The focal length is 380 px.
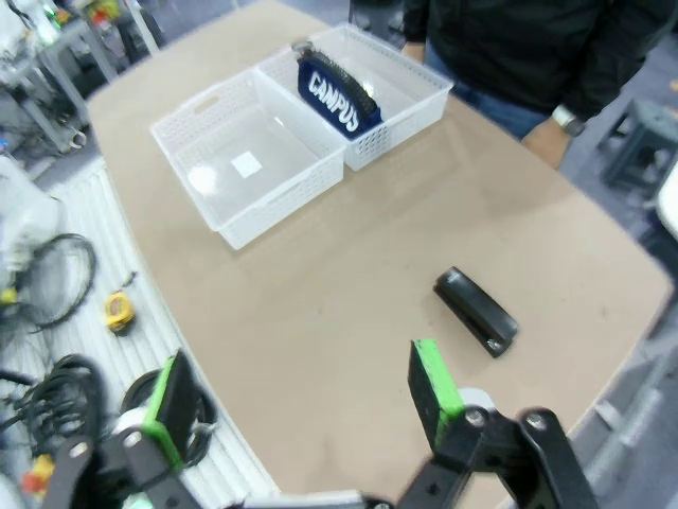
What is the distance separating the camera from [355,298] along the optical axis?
0.479m

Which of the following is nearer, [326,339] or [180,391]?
[180,391]

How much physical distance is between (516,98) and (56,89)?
288.5 centimetres

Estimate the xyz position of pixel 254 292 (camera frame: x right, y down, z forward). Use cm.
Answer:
(-11.2, 3.9, 49.7)

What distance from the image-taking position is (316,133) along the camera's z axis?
55.4 cm

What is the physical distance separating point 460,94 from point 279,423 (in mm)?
693

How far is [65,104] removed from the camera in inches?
81.70

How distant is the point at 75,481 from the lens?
68mm

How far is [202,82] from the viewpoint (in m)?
0.739

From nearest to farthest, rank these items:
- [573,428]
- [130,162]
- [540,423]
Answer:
[540,423] < [573,428] < [130,162]

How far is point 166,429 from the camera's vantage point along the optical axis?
10.0 centimetres

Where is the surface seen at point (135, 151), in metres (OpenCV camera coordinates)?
(-0.404, -0.219, 0.660)

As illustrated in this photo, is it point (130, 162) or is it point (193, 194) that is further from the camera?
point (130, 162)

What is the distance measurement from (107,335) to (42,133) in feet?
8.488

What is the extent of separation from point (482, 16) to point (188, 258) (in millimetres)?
597

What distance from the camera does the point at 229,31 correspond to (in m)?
0.844

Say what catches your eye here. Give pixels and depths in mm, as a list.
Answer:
- stapler [477,310]: 410 mm

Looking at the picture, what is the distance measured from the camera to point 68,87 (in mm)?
1788
